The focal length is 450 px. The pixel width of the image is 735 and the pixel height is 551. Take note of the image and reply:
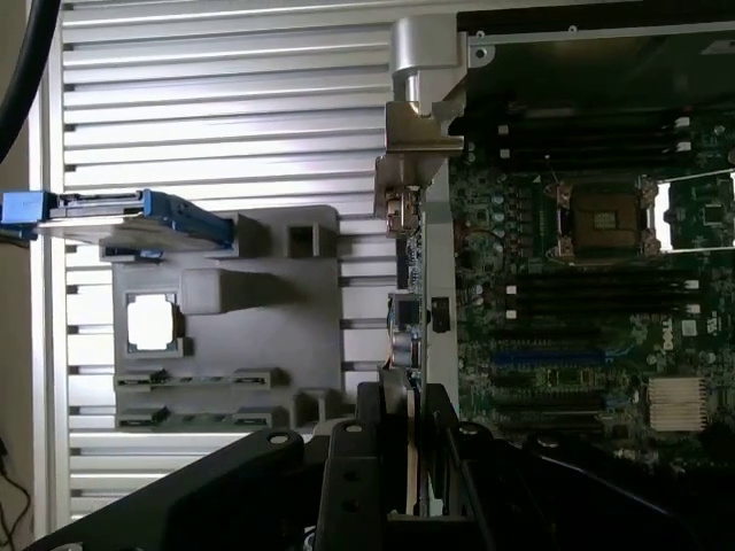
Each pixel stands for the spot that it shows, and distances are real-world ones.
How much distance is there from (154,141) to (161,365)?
217 mm

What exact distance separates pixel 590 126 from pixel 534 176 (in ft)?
0.209

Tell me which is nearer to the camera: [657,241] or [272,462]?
[272,462]

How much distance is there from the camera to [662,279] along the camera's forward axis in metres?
0.380

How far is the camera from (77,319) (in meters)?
0.441

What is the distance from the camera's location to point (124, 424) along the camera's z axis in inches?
15.75

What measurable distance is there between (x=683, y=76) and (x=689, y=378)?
0.783 feet

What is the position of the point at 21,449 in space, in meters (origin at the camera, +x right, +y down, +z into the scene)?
(-1.038, 0.507, 1.343)

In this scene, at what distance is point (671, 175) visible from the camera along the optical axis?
0.382m

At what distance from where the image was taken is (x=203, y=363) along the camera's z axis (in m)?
0.421

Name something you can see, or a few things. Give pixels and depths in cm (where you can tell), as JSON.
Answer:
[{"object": "hard drive", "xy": [126, 217], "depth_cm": 27.5}, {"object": "gpu", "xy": [403, 309]}, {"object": "fixture", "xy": [287, 333], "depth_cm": 41.8}, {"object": "processor chip", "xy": [154, 321], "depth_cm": 41.0}]

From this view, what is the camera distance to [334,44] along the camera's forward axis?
425 millimetres

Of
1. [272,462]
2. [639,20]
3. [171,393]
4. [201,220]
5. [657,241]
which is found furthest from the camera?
[171,393]

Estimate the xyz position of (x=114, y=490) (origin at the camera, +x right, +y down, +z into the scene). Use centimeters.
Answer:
(-24.8, 20.6, 43.9)

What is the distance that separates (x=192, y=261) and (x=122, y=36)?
0.782ft

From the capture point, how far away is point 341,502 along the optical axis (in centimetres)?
8.0

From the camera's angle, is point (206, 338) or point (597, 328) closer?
point (597, 328)

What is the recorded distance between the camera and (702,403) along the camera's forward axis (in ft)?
1.222
